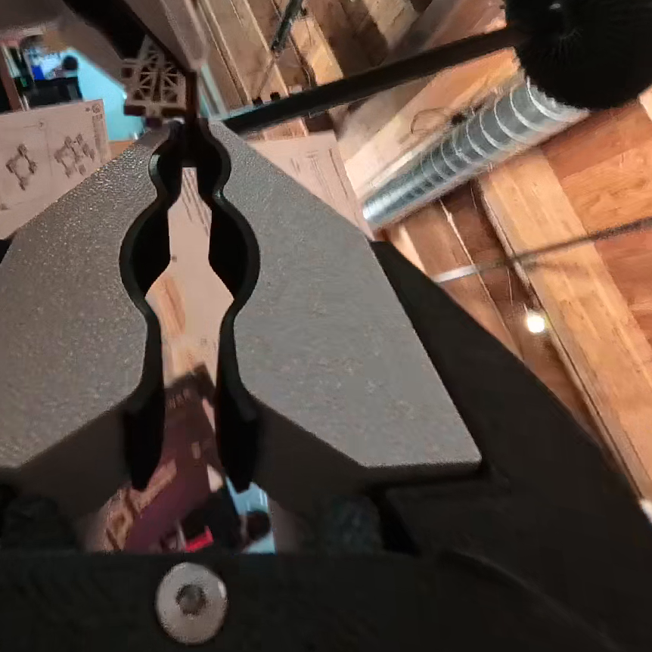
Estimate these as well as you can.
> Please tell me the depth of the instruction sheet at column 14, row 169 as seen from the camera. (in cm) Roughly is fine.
45
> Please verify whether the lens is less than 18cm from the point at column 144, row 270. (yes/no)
Yes
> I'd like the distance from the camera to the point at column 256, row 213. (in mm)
99
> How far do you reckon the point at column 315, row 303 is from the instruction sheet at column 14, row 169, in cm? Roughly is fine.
47
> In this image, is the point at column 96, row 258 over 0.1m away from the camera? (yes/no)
No
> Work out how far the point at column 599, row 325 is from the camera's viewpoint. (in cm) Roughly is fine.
377
